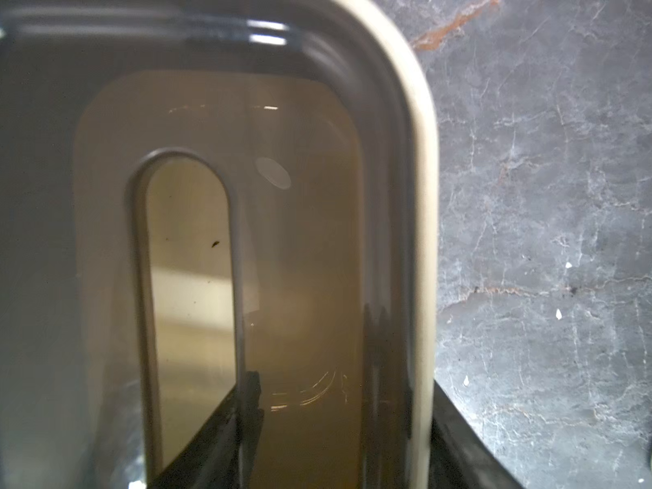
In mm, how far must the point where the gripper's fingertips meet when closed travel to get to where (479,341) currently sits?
86

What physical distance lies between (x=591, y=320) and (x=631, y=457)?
0.081 m

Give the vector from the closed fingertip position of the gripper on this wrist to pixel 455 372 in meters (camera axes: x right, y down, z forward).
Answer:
(0.063, 0.014, 0.043)

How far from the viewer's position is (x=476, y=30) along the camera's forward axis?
119mm

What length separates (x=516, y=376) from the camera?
0.142 metres

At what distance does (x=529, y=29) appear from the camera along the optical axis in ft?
0.391

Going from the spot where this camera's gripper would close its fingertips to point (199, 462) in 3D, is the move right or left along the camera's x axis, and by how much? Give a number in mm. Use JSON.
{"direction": "left", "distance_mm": 28}

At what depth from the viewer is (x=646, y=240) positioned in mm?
134

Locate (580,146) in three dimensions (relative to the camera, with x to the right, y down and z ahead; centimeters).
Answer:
(12.4, -4.5, 12.7)

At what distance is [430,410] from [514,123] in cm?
12.6

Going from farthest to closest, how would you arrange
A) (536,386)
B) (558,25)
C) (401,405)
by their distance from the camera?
(536,386) > (558,25) > (401,405)

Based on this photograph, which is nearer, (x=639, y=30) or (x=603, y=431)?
(x=639, y=30)

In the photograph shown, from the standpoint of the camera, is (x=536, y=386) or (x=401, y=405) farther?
(x=536, y=386)

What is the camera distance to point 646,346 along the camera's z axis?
0.141m

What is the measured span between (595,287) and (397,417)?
0.402 ft

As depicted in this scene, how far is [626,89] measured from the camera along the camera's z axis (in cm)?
12.4

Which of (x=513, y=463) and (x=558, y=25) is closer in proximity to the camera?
(x=558, y=25)

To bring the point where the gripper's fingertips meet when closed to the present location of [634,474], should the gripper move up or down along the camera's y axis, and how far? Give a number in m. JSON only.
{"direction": "down", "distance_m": 0.073}

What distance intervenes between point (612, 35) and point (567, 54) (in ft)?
0.077

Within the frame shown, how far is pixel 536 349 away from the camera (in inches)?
5.51

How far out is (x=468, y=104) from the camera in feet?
0.404

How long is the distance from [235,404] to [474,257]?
118 millimetres

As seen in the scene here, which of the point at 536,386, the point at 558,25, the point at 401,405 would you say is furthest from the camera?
the point at 536,386

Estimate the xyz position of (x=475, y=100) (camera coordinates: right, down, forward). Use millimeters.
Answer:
(70, -63, 123)

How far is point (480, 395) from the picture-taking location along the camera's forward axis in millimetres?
143

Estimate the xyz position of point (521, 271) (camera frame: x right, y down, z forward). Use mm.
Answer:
(98, 12, 134)

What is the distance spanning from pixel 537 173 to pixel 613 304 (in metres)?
0.078
